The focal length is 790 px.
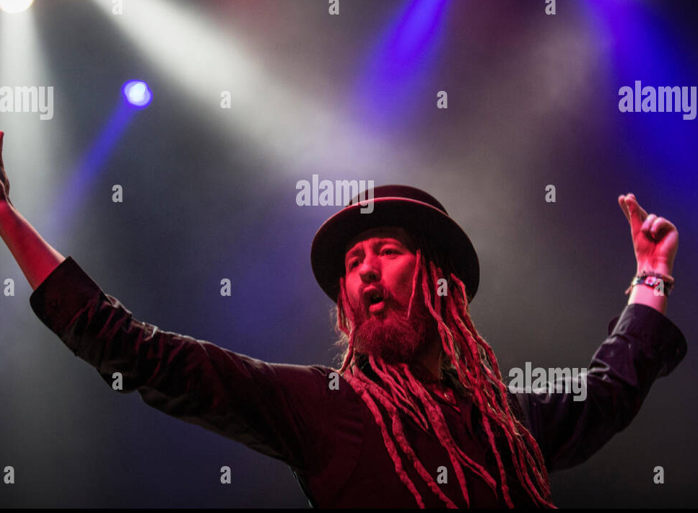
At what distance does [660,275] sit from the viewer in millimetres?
2689

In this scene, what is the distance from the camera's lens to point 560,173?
329 cm

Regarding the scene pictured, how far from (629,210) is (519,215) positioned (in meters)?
0.61

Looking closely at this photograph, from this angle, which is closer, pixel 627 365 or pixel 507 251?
pixel 627 365

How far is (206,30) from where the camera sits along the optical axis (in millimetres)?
3463

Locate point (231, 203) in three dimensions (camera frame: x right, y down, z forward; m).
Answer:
(-0.50, -0.23, 3.30)

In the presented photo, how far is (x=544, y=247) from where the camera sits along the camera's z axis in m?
3.27

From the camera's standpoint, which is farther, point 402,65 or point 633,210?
point 402,65

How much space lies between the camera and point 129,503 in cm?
313

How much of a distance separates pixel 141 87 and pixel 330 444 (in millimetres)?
1920

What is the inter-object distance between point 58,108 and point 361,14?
1.39 m

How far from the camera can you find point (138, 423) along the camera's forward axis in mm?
3201

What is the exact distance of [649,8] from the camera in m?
3.41

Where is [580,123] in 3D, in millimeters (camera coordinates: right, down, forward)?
(978, -564, 3324)

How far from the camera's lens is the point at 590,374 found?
2601 millimetres

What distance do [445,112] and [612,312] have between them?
108cm

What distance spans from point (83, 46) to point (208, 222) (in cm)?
99

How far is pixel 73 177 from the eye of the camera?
131 inches

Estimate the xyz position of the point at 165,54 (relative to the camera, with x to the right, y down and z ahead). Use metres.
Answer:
(-0.81, -0.89, 3.43)

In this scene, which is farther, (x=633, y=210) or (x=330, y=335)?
(x=330, y=335)

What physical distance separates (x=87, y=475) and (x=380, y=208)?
167 cm
